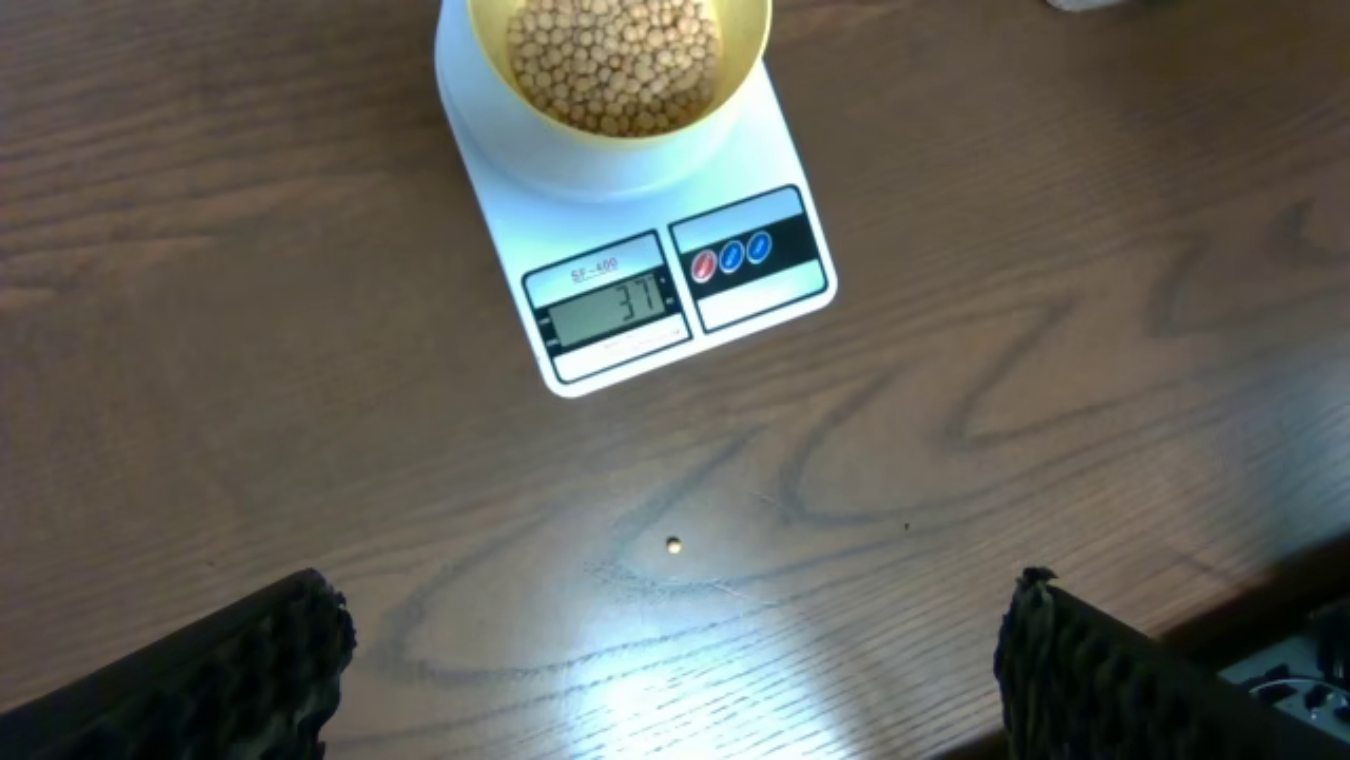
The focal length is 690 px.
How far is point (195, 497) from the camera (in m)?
0.318
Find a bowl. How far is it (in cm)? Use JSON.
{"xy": [751, 30], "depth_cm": 28.4}
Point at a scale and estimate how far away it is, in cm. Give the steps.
Position in the image: (663, 252)
Opposite edges: (483, 209), (776, 103)
Apparent size = sqrt((776 - 483)**2 + (209 - 103)**2) = 312 px
Physical size ~ 15.1 cm
Depth = focal length * physical size / apparent size = 690 * 15.1 / 312 = 33.4 cm
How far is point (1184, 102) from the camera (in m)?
0.389
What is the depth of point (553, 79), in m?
0.296
